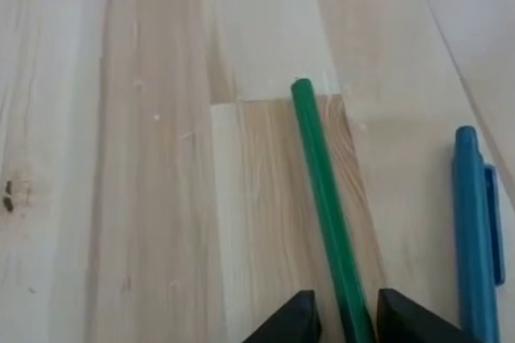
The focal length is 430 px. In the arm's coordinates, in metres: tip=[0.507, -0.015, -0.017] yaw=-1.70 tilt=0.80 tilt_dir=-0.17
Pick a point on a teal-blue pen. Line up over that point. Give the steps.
Teal-blue pen: at (480, 268)
Where the gripper would land: (341, 309)
Offset right in the image ≈ 0.029 m
Offset up in the image ≈ 0.005 m
Image right, in the arm's axes = (cos(yaw), sin(yaw)) = (cos(-1.70), sin(-1.70)) = (-0.129, -0.992)
Image up, in the arm's axes = (-sin(yaw), cos(yaw)) = (0.992, -0.129)
Move = offset right × image right + offset up × image up = 0.029 × (-0.129, -0.992) + 0.005 × (0.992, -0.129) = (0.001, -0.029) m
Target = tip + move = (0.507, -0.015) + (0.001, -0.029) = (0.508, -0.044) m
Distance to move = √(0.001² + (-0.029)²) = 0.029 m
Lined up to begin with (within 0.02 m)? 0.029 ≥ 0.02, so no
